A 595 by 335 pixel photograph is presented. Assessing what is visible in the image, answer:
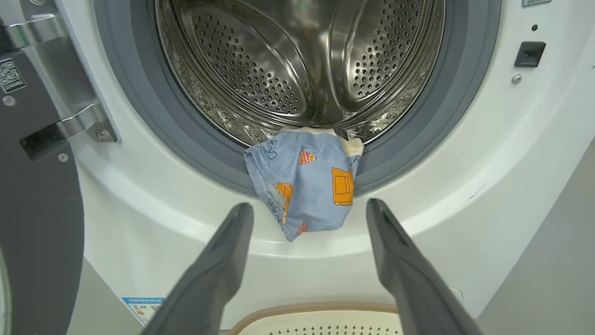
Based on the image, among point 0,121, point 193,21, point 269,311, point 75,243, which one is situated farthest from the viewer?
point 193,21

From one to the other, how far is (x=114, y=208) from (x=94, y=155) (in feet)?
0.20

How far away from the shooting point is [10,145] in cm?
19.6

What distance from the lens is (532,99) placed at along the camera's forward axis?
0.810 ft

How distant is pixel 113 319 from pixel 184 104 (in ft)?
1.42

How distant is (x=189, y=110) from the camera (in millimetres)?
331

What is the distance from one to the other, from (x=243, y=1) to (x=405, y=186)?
0.45 metres

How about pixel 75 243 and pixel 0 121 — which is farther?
pixel 75 243

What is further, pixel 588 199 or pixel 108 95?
pixel 588 199

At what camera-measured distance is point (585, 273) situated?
0.52 metres

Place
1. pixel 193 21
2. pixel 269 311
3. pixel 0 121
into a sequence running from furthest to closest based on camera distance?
pixel 193 21 → pixel 269 311 → pixel 0 121

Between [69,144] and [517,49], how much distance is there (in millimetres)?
383

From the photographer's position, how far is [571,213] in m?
0.65

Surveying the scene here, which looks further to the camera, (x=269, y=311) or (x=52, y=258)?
(x=269, y=311)

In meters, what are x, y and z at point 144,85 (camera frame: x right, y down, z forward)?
(-0.131, -0.070, 0.250)

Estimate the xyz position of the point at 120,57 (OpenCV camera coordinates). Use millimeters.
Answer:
(-143, -89, 234)

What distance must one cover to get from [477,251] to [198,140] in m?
0.36

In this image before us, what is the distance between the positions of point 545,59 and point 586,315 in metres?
0.52

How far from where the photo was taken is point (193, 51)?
578 mm

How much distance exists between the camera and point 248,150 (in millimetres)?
324

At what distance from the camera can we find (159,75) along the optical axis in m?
0.27

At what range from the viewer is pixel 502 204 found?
0.998 feet

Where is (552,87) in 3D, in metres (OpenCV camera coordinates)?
(0.228, -0.071, 0.234)
